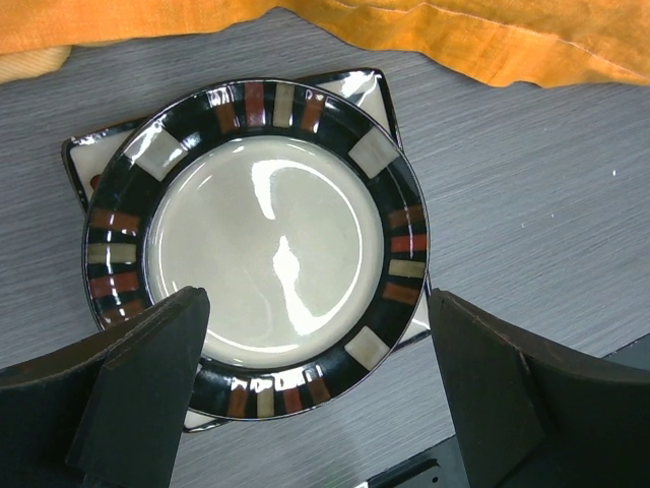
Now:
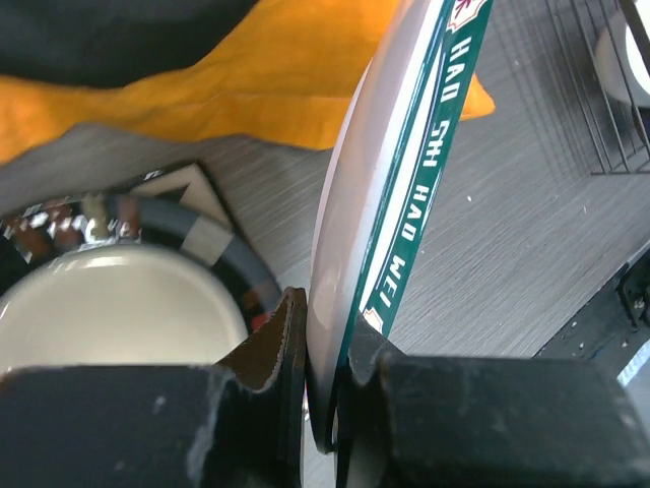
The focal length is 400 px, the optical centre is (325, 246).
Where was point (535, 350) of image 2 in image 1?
[626, 342]
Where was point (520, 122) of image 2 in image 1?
out of view
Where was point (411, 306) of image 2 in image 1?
[526, 266]
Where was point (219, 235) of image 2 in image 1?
[387, 149]
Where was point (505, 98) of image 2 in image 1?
out of view
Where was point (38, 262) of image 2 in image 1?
[226, 136]
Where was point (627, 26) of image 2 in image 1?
out of view
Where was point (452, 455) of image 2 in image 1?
on the gripper
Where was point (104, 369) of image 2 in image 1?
on the gripper
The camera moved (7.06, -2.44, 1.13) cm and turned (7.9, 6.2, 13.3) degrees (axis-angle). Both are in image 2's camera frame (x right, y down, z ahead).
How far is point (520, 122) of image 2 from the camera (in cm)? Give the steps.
Same point in image 1: out of view, so can't triangulate
Depth by eye ≈ 43.7 cm
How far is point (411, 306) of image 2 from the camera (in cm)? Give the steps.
Same point in image 1: (526, 266)
Lens distortion: small
With the camera's turn undone = (526, 266) rotated by (-7.9, -6.2, -13.3) degrees = (482, 279)
Parallax in x = 482 - 411 = 71 px
Pixels from centre = 482 - 325 = 157 px
Depth = (focal length × move right - pixels from centre × move ahead) / parallax = (400 × 7.06 - 157 × 1.13) / 71 = (2824 - 177.41) / 71 = 2646.59 / 71 = 37.3 cm
